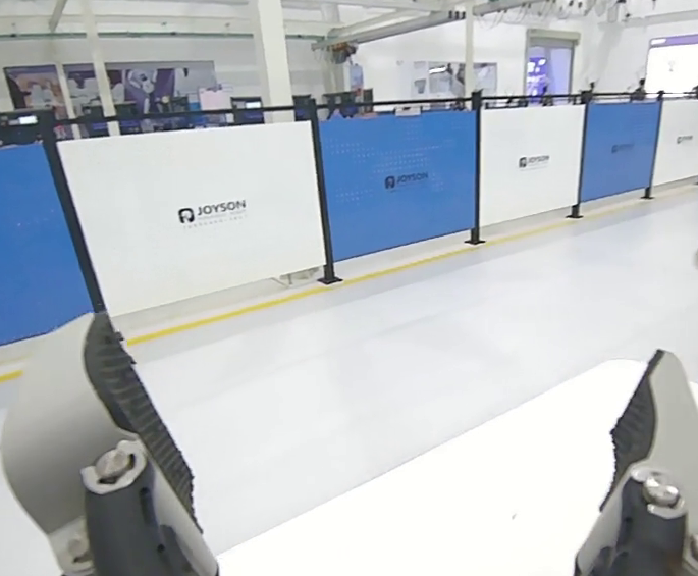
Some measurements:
Which is nearer in depth, the spot at pixel [609, 32] or the spot at pixel [390, 404]?
the spot at pixel [390, 404]
Which is nearer in depth, the spot at pixel [587, 421] or the spot at pixel [668, 239]?
the spot at pixel [587, 421]
Which is nearer in depth, the spot at pixel [208, 280] or the spot at pixel [260, 560]?
the spot at pixel [260, 560]
